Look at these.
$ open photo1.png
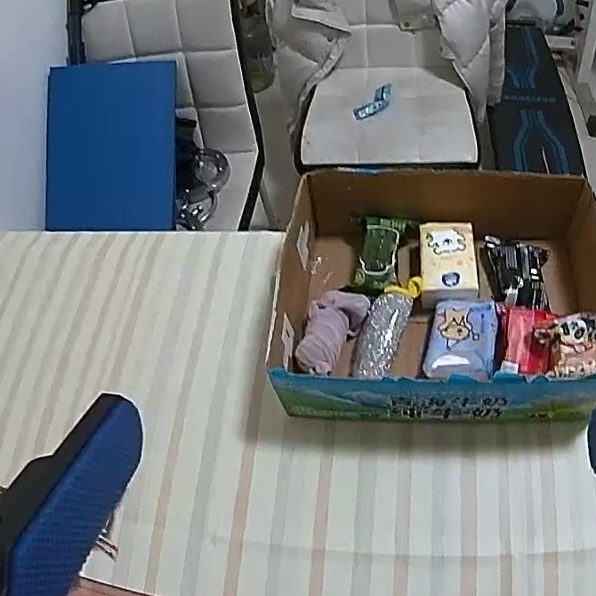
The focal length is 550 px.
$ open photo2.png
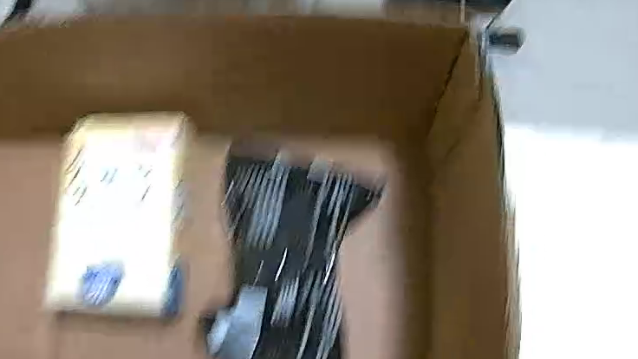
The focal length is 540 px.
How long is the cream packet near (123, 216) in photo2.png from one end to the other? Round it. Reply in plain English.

Roughly 9 centimetres.

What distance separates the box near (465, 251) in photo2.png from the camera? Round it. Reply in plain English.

That's 18 centimetres.

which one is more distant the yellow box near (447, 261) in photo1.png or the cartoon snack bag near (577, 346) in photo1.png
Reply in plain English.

The more distant is the yellow box.

